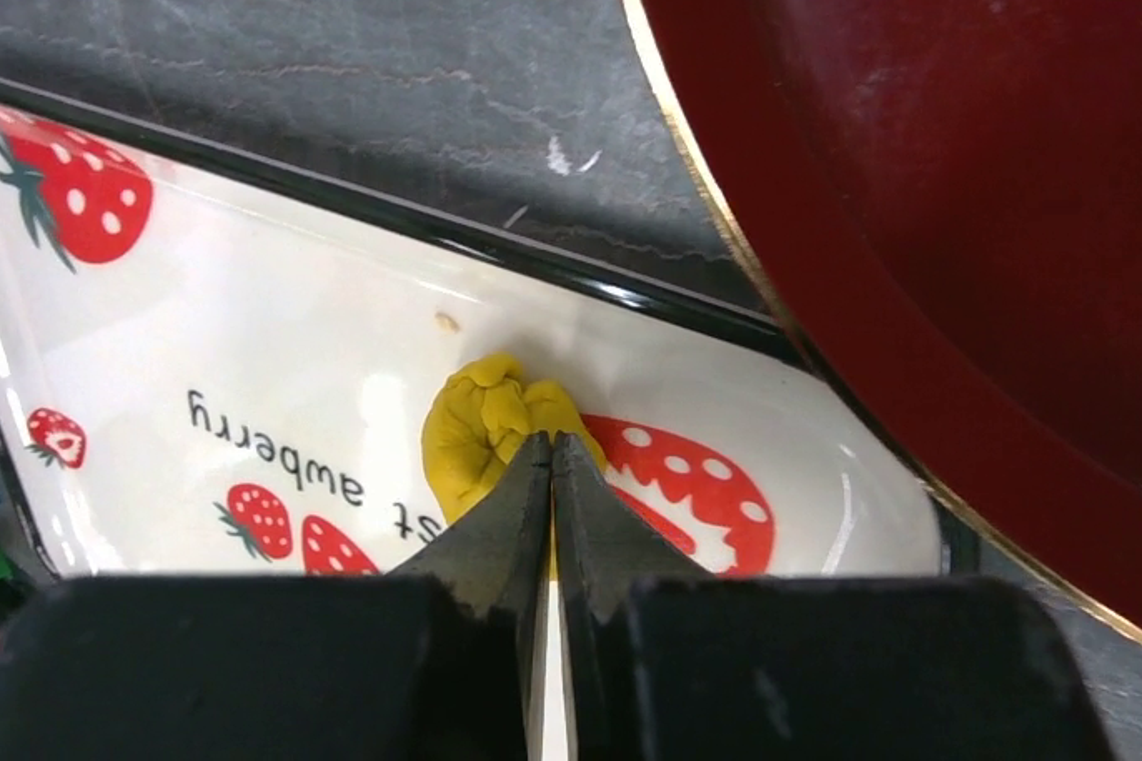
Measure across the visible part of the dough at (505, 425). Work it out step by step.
Real span ~ 3.8 cm
Edges: (421, 456), (573, 401)
Span in pixels = sqrt((573 - 421)**2 + (456 - 401)**2) = 162 px
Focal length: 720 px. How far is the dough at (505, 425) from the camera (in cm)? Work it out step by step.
Depth = focal length * real span / span in pixels = 720 * 3.8 / 162 = 16.9 cm
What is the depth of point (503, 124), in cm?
14.9
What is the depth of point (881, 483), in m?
0.139
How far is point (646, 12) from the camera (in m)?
0.100
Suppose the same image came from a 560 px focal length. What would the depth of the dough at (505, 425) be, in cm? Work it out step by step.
Depth = focal length * real span / span in pixels = 560 * 3.8 / 162 = 13.1 cm
